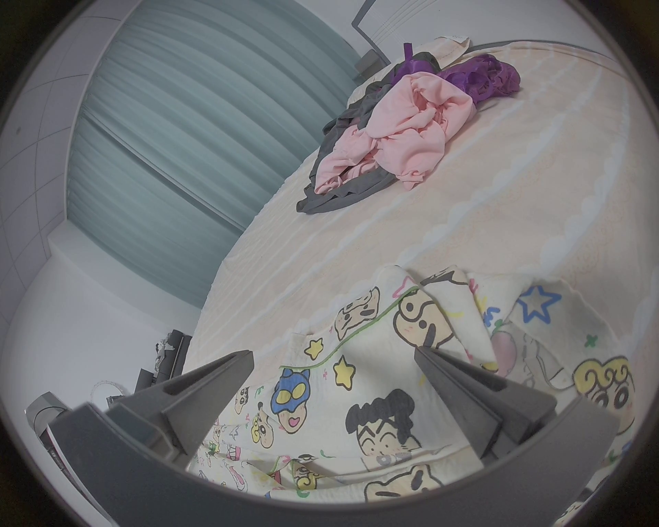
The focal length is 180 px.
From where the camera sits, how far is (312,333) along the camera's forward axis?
0.184 metres

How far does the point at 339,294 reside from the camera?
18.7 cm

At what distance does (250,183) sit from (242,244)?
2.223 feet

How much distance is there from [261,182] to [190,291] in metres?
1.686

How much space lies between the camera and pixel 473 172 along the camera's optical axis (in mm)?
135

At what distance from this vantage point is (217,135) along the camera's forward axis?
1.042 meters

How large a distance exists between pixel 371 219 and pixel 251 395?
27.0 centimetres

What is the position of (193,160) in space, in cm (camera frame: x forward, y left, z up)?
(110.8, 111.6, 84.8)

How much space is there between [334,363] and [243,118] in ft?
5.206

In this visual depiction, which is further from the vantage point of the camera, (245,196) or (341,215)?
(245,196)

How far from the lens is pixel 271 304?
0.291m

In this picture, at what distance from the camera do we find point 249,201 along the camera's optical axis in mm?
1422

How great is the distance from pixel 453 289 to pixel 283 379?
0.158 m

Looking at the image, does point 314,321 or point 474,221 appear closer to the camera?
point 474,221

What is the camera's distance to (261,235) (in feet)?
2.202

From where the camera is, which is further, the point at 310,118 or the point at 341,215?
the point at 310,118

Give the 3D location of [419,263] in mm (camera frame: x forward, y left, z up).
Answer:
(138, -76, 0)

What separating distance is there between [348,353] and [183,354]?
2.580 m

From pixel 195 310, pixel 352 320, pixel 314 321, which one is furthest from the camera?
pixel 195 310

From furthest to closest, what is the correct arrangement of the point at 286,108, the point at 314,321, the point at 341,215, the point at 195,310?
the point at 195,310 > the point at 286,108 > the point at 341,215 > the point at 314,321

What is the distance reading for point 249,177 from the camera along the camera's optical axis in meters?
1.298

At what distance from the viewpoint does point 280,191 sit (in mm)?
980

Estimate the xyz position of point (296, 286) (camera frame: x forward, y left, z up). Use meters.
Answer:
(0.261, 0.048, -0.034)
